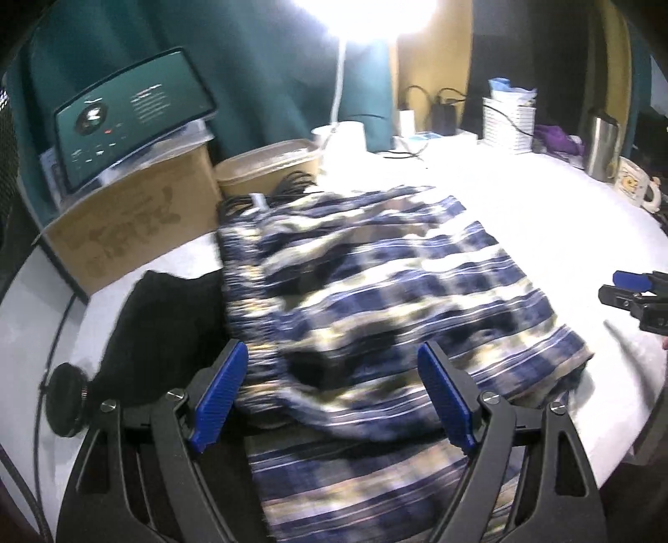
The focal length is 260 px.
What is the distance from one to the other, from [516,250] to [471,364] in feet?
0.557

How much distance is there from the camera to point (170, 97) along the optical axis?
0.238 m

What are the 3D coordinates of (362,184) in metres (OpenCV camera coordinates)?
(0.044, -0.133, 0.361)

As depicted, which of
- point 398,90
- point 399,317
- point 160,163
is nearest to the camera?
point 399,317

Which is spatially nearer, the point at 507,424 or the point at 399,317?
the point at 507,424

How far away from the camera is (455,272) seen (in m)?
0.172

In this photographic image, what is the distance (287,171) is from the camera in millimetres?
331

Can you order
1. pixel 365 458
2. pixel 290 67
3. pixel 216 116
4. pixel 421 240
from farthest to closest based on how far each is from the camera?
1. pixel 216 116
2. pixel 290 67
3. pixel 421 240
4. pixel 365 458

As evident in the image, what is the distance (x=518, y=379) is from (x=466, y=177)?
33.7 centimetres

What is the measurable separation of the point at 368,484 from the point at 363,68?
1.544 feet

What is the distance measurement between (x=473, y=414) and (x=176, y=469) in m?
0.085

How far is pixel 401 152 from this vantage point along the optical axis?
1.430 ft

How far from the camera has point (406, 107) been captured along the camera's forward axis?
0.419 meters

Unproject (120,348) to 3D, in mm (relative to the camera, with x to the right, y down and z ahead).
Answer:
(-183, 64, 160)

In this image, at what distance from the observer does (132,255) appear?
0.275 meters

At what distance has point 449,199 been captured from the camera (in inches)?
9.33

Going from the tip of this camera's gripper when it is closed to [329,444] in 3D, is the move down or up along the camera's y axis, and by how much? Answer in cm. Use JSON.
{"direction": "down", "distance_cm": 5.7}

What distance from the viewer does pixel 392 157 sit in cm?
43.2

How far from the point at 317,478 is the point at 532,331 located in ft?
0.558

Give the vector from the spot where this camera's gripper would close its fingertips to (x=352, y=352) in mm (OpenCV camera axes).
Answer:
(11, 7, 4)

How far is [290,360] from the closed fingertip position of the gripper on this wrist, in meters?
0.025

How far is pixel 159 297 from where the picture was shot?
0.664 feet

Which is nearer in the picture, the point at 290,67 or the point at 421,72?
the point at 290,67

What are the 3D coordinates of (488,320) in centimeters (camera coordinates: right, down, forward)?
(10.1, 2.9, 14.1)

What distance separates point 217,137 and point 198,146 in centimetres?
15.9

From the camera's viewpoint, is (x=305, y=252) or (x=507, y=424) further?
(x=305, y=252)

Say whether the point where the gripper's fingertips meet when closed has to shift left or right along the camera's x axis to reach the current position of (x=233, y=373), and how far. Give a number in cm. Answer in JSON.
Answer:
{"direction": "left", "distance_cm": 4.0}
